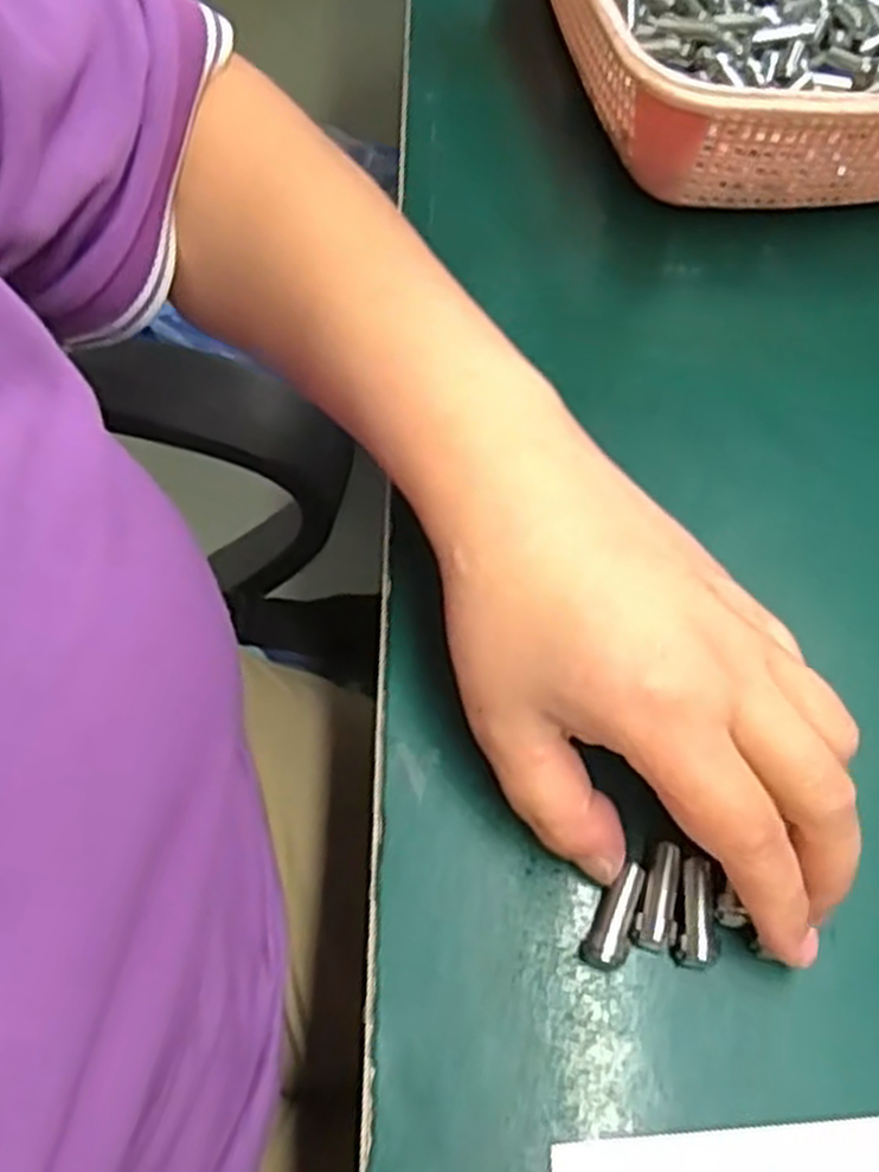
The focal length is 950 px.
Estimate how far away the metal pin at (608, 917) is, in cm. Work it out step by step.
Edge pixels: (640, 864), (593, 968)
True span: about 3.1 cm
Span in pixels = sqrt((640 - 593)^2 + (968 - 864)^2) = 114 px
Distance from the camera = focal length * true span / span in pixels = 950 * 3.1 / 114 = 25.8 cm
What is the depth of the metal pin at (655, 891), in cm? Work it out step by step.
Edge pixels: (664, 840), (651, 951)
True span: about 3.0 cm
Span in pixels = sqrt((664 - 651)^2 + (951 - 840)^2) = 112 px
Distance from the camera = focal length * true span / span in pixels = 950 * 3.0 / 112 = 25.4 cm
